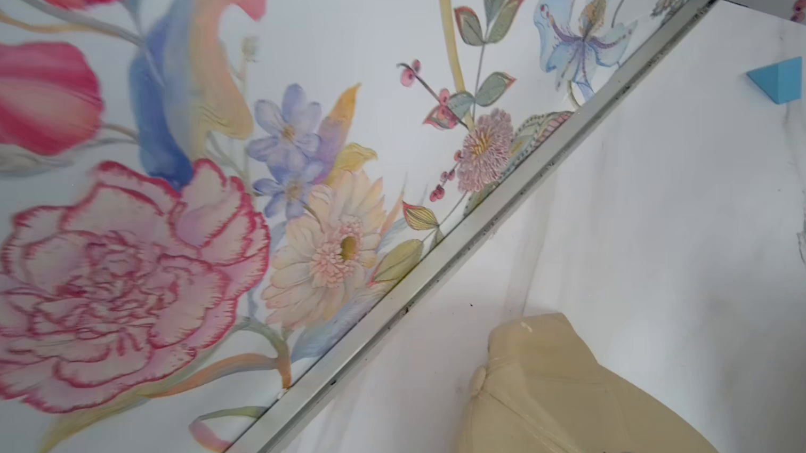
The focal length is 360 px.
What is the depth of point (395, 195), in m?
0.309
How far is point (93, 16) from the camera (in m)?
0.131
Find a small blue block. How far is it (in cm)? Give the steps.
Pixel: (775, 81)
Edge pixels: (773, 63), (784, 103)
Size in pixels = sqrt((784 - 773)^2 + (103 - 63)^2) = 41 px
Physical size: about 4.3 cm
Distance = focal length * physical size / size in pixels = 360 * 4.3 / 41 = 37.8 cm
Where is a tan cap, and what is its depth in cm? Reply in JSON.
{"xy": [540, 449], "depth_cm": 17.8}
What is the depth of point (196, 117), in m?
0.173
